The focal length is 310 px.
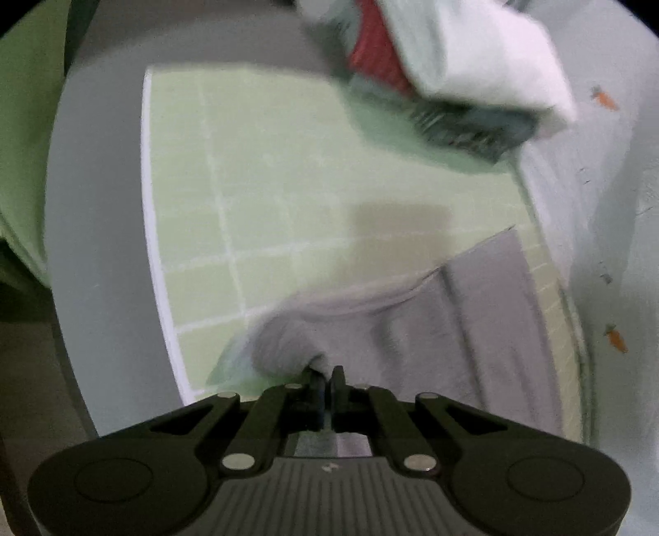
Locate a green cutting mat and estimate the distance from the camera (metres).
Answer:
(288, 185), 0.220 metres

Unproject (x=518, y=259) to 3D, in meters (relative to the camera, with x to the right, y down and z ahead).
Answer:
(0.290, -0.061, 0.392)

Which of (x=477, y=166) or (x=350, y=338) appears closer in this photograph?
(x=350, y=338)

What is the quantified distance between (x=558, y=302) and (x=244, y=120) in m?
0.581

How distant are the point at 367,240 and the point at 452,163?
0.718 feet

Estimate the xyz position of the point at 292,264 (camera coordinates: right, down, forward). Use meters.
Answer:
(-0.023, -0.024, 0.207)

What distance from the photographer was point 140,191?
16.5 cm

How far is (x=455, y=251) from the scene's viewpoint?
307 mm

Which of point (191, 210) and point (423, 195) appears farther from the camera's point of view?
point (423, 195)

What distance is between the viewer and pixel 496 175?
426mm

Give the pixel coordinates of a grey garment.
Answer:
(453,330)

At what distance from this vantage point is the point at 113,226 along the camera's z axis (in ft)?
0.500

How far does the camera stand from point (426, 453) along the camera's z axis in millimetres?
61

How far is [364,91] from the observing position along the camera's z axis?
0.292 m

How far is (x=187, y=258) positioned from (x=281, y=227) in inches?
2.74

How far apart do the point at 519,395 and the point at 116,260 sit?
0.427 metres

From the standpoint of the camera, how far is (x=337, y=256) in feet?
0.746

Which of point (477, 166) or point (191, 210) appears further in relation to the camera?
point (477, 166)

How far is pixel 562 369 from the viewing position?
0.417 meters
